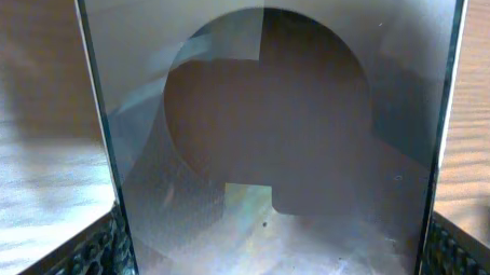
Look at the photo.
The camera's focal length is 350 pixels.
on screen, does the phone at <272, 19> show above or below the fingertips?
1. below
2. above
2

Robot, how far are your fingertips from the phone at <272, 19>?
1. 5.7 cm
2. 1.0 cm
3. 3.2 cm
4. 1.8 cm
1

